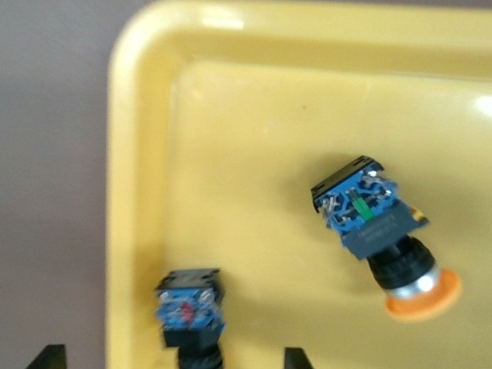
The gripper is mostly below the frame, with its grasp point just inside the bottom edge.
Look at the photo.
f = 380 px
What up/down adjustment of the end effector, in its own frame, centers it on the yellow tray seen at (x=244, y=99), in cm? up by 11.8
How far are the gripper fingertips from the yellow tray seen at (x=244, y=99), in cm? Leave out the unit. 13.4
